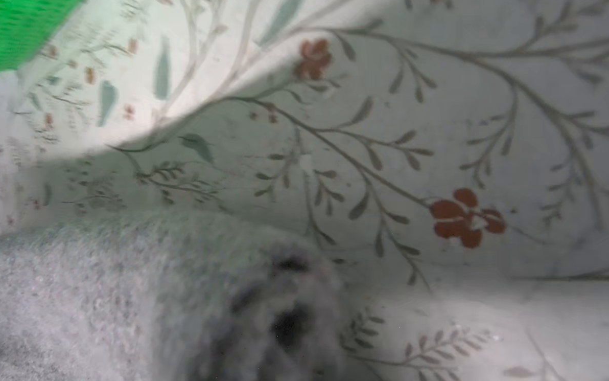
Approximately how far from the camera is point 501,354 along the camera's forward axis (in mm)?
131

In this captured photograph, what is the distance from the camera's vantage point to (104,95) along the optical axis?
210 millimetres

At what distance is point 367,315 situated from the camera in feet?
0.490

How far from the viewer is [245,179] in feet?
0.551

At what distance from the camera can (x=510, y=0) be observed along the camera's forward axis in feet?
0.384

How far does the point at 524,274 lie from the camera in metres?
0.125

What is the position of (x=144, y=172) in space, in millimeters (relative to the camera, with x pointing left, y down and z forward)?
(102, -11, 203)

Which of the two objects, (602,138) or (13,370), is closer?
(602,138)

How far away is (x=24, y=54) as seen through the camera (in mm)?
230

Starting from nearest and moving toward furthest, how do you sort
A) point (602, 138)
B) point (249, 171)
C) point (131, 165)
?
point (602, 138), point (249, 171), point (131, 165)

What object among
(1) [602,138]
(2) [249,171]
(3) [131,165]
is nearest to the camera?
(1) [602,138]

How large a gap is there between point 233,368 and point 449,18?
120 millimetres

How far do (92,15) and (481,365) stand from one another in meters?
0.267

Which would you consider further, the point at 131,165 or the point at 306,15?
the point at 131,165

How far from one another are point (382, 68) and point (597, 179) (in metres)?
0.066

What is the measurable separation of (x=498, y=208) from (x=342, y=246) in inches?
2.10

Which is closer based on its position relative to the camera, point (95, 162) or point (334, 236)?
point (334, 236)

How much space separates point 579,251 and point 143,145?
19.8 centimetres

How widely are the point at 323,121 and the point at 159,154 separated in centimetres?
10.5

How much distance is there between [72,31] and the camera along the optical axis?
0.216 meters

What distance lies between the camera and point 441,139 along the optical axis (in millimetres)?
129

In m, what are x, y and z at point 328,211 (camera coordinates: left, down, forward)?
(-0.008, 0.008, 0.151)

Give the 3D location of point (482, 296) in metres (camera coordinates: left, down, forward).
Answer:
(-0.056, 0.033, 0.131)
